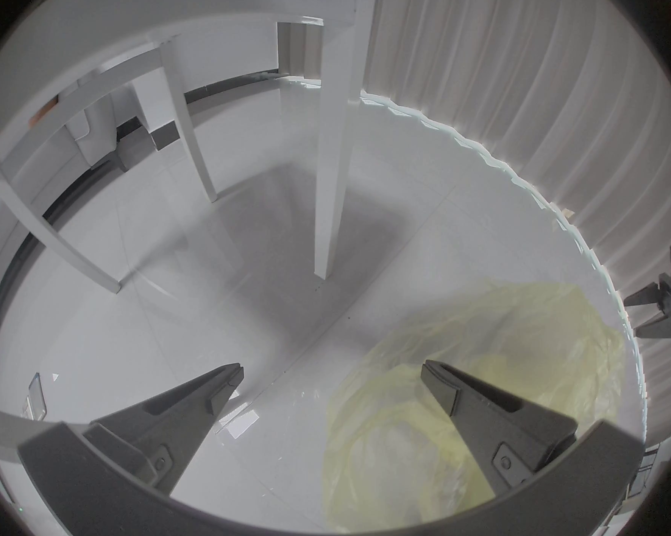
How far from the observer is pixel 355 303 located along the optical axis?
358 millimetres

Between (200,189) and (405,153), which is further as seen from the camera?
(405,153)

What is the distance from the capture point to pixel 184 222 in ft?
1.35

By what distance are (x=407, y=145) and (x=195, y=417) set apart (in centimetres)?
95.8

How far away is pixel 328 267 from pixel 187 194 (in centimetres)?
48.0

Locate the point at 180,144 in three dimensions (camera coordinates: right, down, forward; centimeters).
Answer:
(-66.1, -53.9, 61.3)

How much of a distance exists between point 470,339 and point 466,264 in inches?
7.40

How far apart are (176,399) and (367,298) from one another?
13.37 inches

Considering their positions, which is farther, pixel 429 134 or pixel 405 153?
pixel 429 134

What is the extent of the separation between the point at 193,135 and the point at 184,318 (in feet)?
1.22

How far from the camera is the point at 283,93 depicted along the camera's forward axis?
1.02 m

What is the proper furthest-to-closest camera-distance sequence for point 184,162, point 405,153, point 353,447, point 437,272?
point 405,153 → point 184,162 → point 437,272 → point 353,447

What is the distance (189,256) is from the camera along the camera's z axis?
36.6cm

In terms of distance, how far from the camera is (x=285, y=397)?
26.5 centimetres

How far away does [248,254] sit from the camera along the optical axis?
384mm

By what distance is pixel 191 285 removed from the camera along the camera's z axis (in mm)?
336

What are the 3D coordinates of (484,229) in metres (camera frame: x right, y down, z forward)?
(0.461, -0.120, 0.518)

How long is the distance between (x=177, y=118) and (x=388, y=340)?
58.0 cm

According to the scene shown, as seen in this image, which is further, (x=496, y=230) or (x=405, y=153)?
(x=405, y=153)

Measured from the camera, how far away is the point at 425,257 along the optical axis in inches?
16.95

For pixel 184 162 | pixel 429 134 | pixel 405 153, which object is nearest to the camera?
pixel 184 162

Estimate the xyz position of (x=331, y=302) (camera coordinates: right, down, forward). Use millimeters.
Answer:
(-7, 63, 355)

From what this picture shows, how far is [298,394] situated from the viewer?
0.27m
